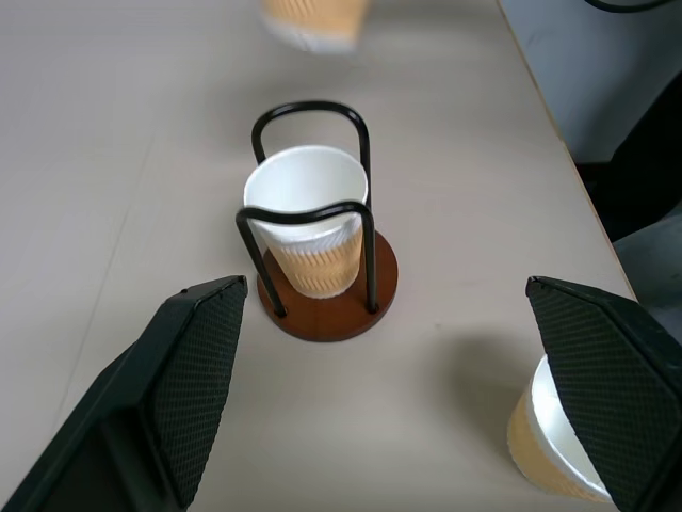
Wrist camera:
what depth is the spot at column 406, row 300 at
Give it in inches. 12.4 in
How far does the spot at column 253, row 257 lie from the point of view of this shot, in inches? 9.7 in
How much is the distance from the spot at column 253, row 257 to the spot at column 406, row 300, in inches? 4.9 in
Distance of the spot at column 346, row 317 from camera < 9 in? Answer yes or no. No
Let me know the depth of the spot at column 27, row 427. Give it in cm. 29.1 cm
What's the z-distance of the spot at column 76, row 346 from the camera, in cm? 31.8 cm
